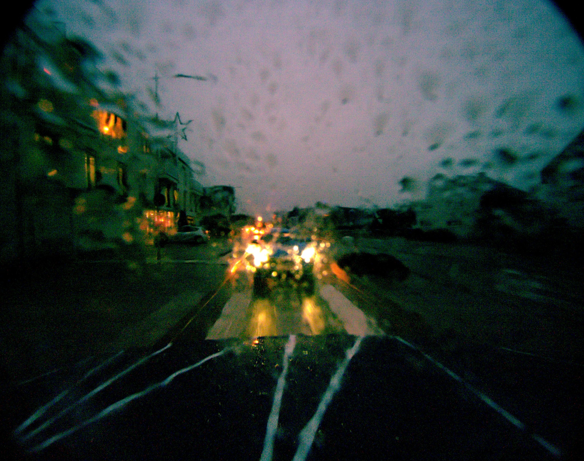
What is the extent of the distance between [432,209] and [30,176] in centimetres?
4172

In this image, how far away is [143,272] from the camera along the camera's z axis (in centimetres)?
711

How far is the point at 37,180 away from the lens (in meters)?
8.69

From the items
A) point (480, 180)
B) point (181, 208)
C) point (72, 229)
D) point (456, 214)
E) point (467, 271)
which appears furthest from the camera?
point (480, 180)

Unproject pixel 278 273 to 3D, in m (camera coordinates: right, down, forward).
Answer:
(-0.39, 1.06, 5.37)

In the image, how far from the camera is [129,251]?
12.3 m

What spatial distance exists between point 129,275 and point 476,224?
36254 mm

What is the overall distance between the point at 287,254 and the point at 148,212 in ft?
57.3

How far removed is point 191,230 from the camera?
1692 cm

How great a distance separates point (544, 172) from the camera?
2108 cm

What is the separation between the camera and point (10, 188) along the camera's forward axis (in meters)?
7.76

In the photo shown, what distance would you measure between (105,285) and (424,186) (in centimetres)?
3999

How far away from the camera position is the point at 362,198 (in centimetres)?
750

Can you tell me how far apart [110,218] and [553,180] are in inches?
1519

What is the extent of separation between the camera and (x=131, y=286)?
18.3 ft

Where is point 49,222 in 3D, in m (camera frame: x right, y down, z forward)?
(-10.93, -0.45, 9.18)

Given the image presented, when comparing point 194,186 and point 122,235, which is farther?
point 194,186

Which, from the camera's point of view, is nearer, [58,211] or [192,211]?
[58,211]

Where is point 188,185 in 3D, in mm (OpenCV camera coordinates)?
(-14063, -6323, 27474)

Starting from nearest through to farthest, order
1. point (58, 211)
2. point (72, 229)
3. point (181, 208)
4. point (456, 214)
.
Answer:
point (72, 229), point (58, 211), point (181, 208), point (456, 214)

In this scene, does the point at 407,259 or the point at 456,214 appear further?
the point at 456,214

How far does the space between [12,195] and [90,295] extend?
717 cm

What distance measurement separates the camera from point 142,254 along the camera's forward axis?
1098cm
